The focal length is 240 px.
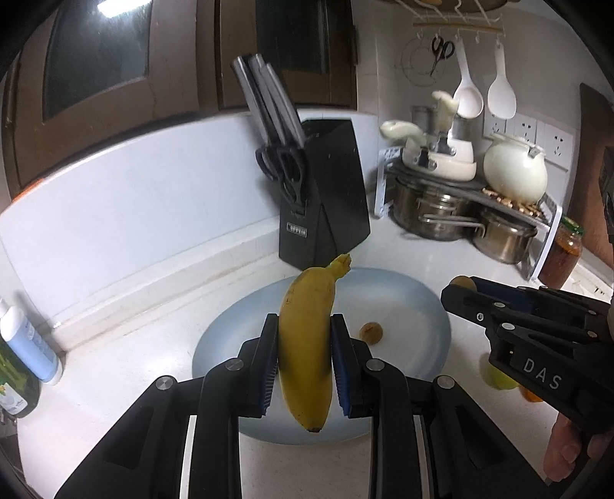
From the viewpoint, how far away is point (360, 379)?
7.0cm

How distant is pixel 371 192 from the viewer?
56.2 centimetres

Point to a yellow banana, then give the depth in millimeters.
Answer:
(307, 346), 97 millimeters

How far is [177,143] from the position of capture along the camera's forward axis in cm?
25.3

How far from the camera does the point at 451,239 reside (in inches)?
17.26

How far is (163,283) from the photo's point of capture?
313mm

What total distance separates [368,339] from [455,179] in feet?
1.183

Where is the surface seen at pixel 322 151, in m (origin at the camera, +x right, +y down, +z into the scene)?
(0.023, -0.136, 0.272)

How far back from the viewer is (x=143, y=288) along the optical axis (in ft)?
0.961

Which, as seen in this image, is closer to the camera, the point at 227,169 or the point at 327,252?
the point at 227,169

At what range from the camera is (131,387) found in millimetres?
197

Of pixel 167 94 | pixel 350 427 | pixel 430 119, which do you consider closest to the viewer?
pixel 350 427

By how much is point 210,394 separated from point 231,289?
0.998ft

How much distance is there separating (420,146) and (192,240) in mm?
446

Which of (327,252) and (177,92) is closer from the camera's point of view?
(177,92)

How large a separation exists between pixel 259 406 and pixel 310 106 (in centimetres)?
52.3

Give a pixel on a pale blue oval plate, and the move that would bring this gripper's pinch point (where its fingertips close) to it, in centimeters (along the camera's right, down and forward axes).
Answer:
[414, 306], offset (14.9, 2.7, 15.9)

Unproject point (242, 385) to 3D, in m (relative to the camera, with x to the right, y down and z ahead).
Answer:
(-0.020, 0.041, 0.067)

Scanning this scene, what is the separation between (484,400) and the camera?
16.7 centimetres
